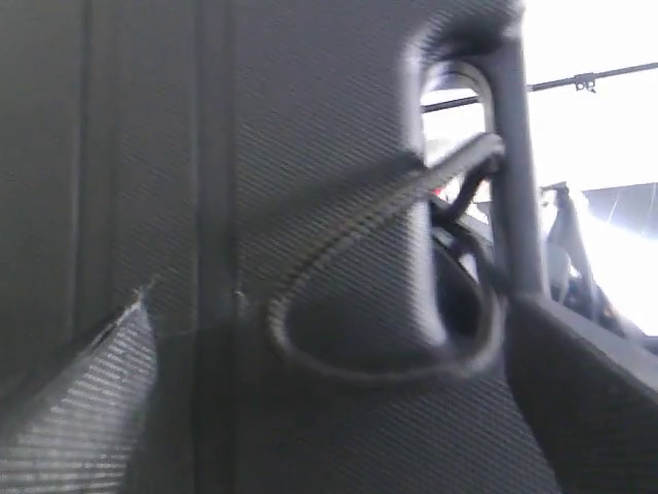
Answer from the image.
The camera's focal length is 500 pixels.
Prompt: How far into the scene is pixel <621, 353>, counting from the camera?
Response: 8.6 centimeters

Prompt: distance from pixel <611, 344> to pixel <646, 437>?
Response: 2.0 centimeters

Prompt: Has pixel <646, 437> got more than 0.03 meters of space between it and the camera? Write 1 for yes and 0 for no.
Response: 1

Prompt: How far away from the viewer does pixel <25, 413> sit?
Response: 7.3 centimeters

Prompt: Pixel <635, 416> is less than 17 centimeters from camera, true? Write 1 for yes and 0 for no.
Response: 1

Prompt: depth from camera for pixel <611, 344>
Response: 9.0 centimeters

